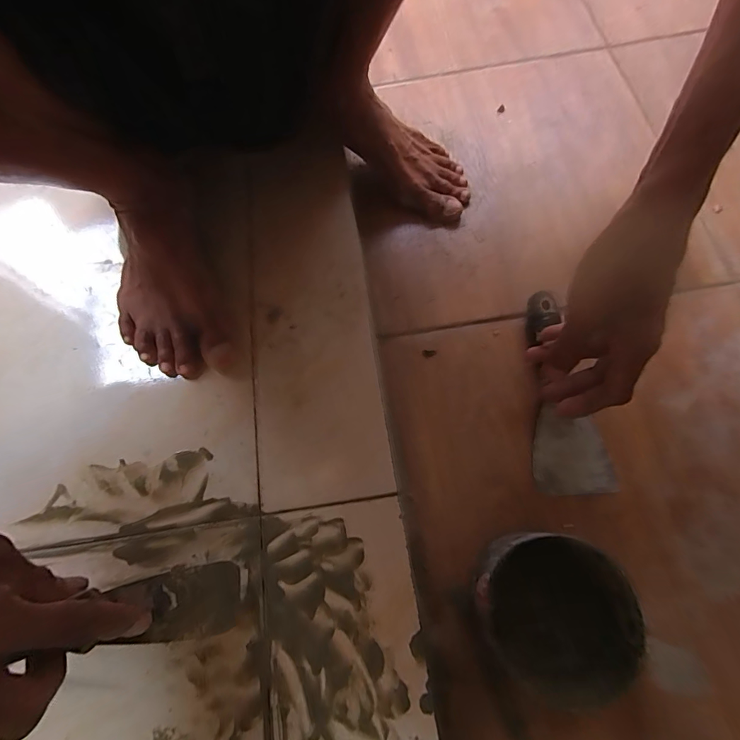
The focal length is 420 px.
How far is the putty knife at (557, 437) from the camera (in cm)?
41.3
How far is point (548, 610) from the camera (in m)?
0.284
